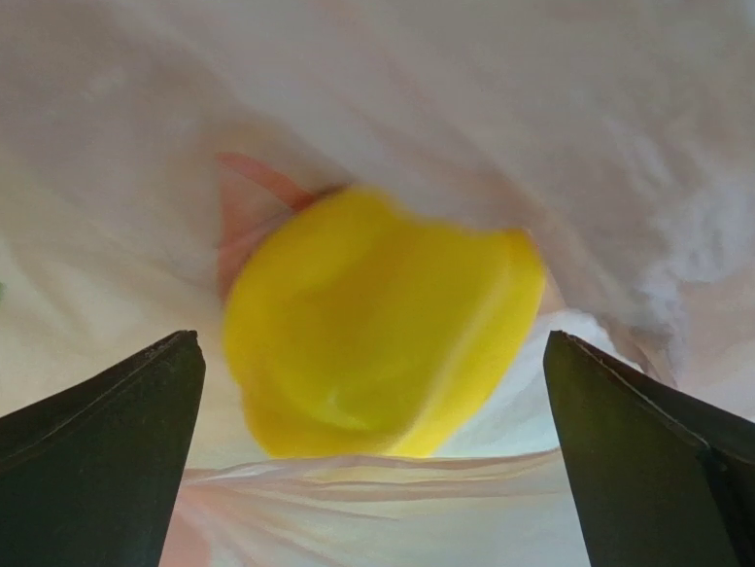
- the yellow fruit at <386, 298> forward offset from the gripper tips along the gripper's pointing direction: 2.1 centimetres.
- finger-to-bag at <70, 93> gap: 8.7 centimetres.
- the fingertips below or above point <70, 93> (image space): Below.
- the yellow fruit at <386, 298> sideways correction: Right by 0.3 centimetres.
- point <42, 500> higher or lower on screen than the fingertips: Lower.
